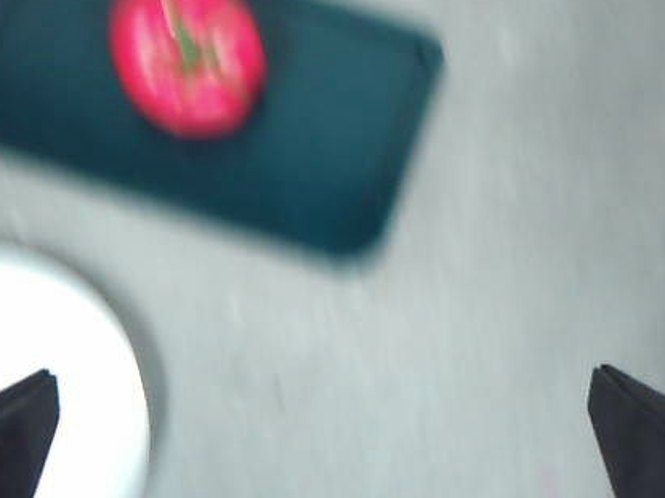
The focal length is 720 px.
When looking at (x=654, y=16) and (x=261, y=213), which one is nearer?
(x=261, y=213)

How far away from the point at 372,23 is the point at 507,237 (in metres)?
0.154

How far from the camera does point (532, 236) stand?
43.7 cm

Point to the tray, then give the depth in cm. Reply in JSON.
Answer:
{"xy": [327, 141], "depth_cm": 42.4}

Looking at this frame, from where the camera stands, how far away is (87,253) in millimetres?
403

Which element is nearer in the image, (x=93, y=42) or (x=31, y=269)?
(x=31, y=269)

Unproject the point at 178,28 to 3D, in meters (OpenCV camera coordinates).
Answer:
(-0.077, -0.111, 0.356)

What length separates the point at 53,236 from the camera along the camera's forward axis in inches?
15.80

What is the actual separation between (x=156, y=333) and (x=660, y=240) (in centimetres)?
30.6

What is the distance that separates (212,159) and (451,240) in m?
0.149

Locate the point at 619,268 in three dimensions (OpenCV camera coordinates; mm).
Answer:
(173, 11, 441)

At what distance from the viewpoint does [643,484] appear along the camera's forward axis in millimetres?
107

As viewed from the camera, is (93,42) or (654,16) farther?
(654,16)

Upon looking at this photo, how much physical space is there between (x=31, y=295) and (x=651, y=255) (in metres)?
0.359

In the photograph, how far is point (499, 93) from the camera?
446 mm

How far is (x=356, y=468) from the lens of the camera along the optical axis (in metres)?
0.406

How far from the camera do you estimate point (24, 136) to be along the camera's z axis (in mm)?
402

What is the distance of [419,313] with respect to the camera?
0.422m
